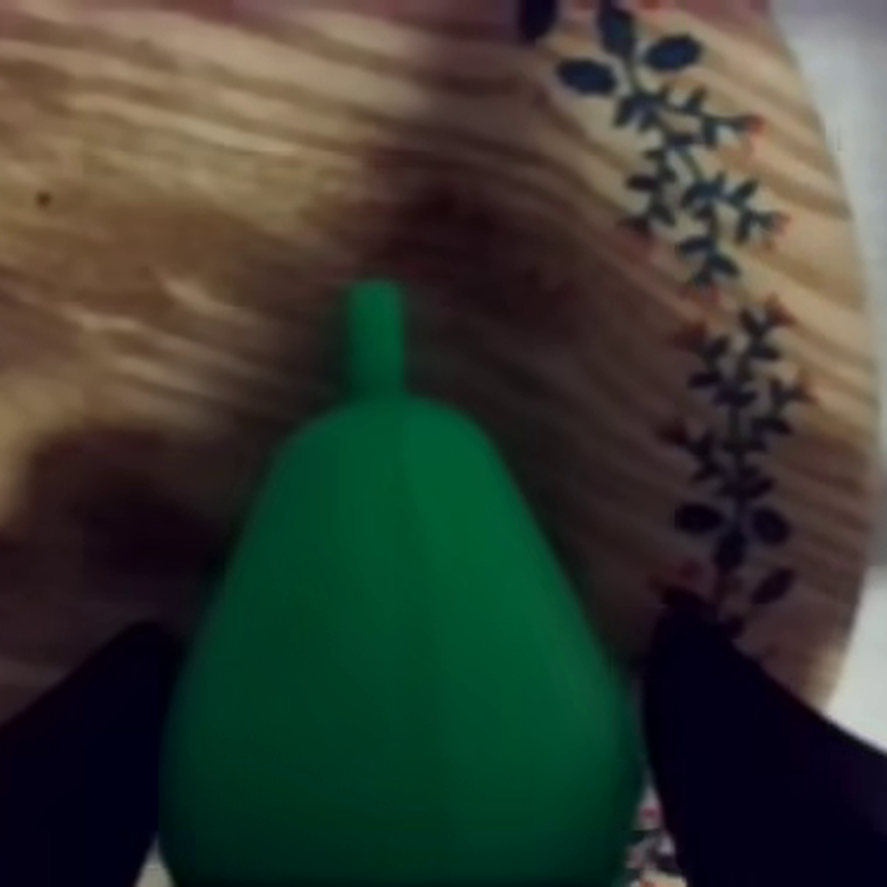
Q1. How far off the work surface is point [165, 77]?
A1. roughly 0.0 cm

